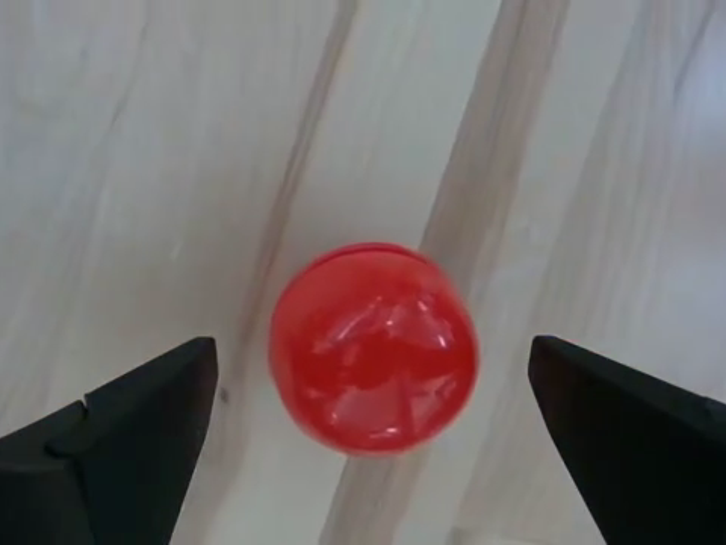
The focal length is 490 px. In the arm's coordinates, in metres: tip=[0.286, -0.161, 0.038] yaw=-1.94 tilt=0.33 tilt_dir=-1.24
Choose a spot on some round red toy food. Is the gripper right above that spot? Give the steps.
Round red toy food: pixel (371, 332)
Spot straight below the gripper: (375, 359)
Error right in the image ≈ 0.000 m
Error up in the image ≈ 0.005 m
Image right, in the arm's axes = (cos(yaw), sin(yaw)) = (cos(-1.94), sin(-1.94)) = (-0.361, -0.933)
Image up, in the arm's axes = (-sin(yaw), cos(yaw)) = (0.933, -0.361)
Move = error right × image right + error up × image up = 0.000 × (-0.361, -0.933) + 0.005 × (0.933, -0.361) = (0.005, -0.002) m
New position = tip + move = (0.286, -0.161) + (0.005, -0.002) = (0.291, -0.163) m
Distance to move = √(0.005² + (-0.002)²) = 0.005 m
Lined up (within 0.02 m)? 0.005 < 0.02, so yes
